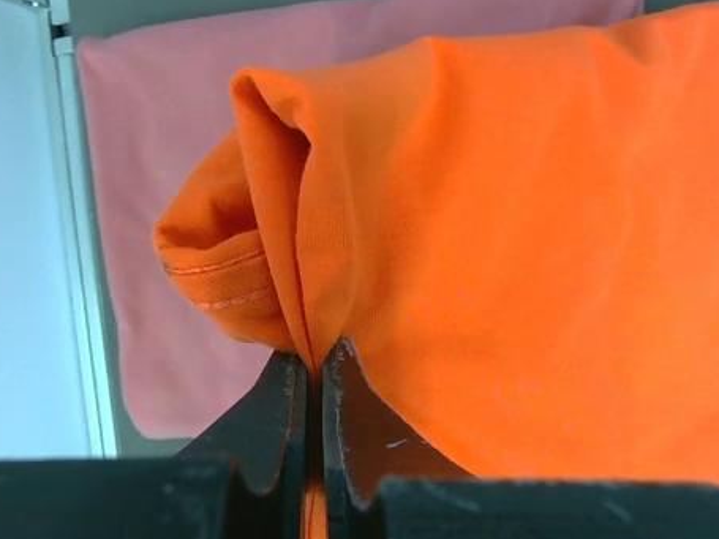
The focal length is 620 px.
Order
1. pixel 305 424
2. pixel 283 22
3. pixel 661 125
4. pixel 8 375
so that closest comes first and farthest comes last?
pixel 305 424 → pixel 661 125 → pixel 283 22 → pixel 8 375

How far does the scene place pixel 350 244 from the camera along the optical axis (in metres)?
0.136

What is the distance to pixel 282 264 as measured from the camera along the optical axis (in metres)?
0.126

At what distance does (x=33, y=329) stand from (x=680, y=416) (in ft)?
1.190

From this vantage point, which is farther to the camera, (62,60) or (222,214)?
(62,60)

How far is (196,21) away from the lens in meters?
0.304

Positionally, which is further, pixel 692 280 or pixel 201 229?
pixel 692 280

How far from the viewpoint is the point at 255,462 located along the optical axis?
0.247 feet

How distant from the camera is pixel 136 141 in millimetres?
317

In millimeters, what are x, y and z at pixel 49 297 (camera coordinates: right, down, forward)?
(-206, 19, 395)

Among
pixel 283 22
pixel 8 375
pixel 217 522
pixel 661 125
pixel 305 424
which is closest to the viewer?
pixel 217 522

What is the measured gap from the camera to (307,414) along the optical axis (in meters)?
0.098

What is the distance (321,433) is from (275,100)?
2.76 inches

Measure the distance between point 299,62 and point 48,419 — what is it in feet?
0.949

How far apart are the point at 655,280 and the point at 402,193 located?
0.106 metres

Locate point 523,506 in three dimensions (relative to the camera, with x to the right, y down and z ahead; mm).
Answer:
(9, 13, 33)

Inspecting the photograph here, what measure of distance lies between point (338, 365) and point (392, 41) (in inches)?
7.48

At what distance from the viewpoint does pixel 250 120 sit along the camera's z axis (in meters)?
0.130

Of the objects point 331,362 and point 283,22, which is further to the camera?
point 283,22

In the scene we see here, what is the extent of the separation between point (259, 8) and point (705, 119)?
0.683ft

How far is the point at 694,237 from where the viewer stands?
0.714ft

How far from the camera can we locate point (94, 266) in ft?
1.214

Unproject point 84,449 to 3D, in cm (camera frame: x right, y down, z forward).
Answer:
(-20.1, 13.2, 43.5)
